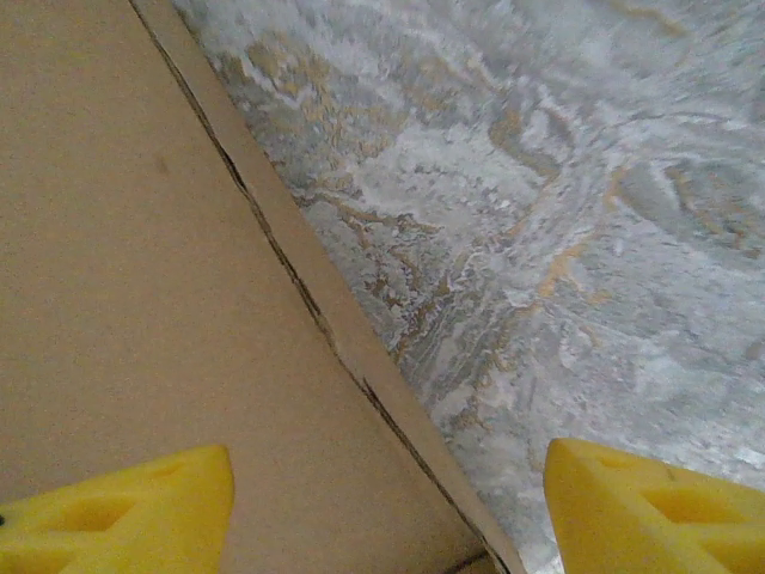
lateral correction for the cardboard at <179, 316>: left
